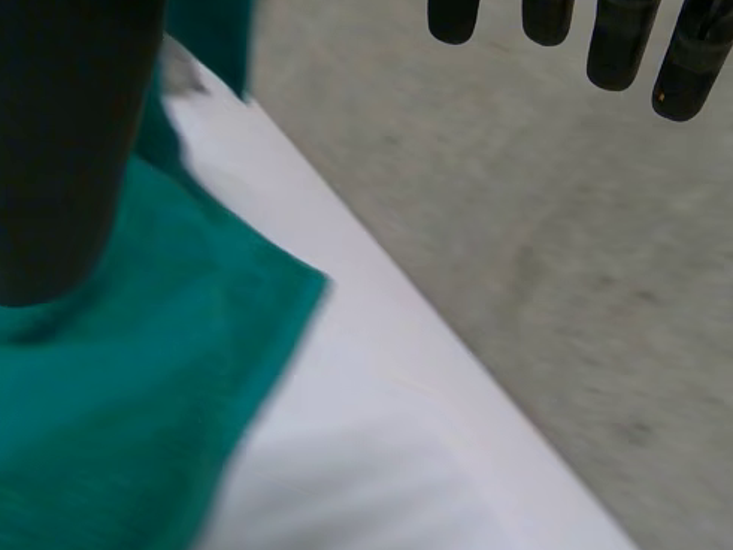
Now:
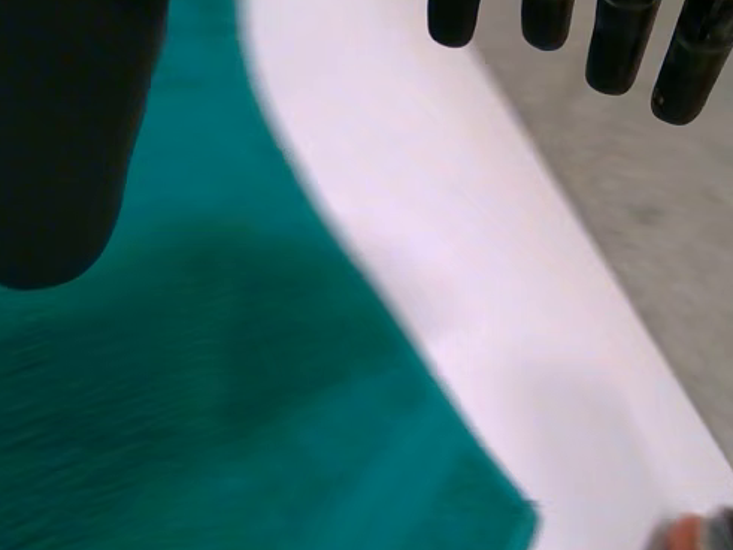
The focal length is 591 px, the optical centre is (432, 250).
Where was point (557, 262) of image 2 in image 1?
[522, 519]
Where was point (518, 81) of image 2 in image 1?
[455, 296]
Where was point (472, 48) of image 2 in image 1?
[400, 269]
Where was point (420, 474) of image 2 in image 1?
out of view
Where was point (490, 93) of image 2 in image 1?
[423, 314]
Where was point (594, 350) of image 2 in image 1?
out of view
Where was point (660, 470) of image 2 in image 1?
out of view
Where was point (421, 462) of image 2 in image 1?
out of view
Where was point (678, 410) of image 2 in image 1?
out of view
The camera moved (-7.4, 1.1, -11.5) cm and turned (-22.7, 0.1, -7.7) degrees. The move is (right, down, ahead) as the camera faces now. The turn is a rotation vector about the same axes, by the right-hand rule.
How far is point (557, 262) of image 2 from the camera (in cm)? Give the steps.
In image 1: (522, 519)
Lens distortion: small
Corrected for the turn = (522, 519) rotated by (22.7, -0.1, 7.7) degrees = (494, 277)
Disparity in x = 494 − 557 = -63 px
Pixels from centre = 494 − 432 = 62 px
Depth = (focal length × move right − pixels from centre × move ahead) ÷ disparity = (591 × (-7.4) − 62 × (-11.5)) ÷ (-63) = (-4373.4 − (-713)) ÷ (-63) = -3660.4 ÷ (-63) = 58.1 cm
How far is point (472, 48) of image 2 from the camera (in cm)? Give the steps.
In image 1: (400, 269)
Lens distortion: small
Corrected for the turn = (400, 269) rotated by (22.7, -0.1, 7.7) degrees = (411, 20)
Disparity in x = 411 − 472 = -61 px
Pixels from centre = 411 − 432 = -21 px
Depth = (focal length × move right − pixels from centre × move ahead) ÷ disparity = (591 × (-7.4) − (-21) × (-11.5)) ÷ (-61) = (-4373.4 − 241.5) ÷ (-61) = -4614.9 ÷ (-61) = 75.7 cm
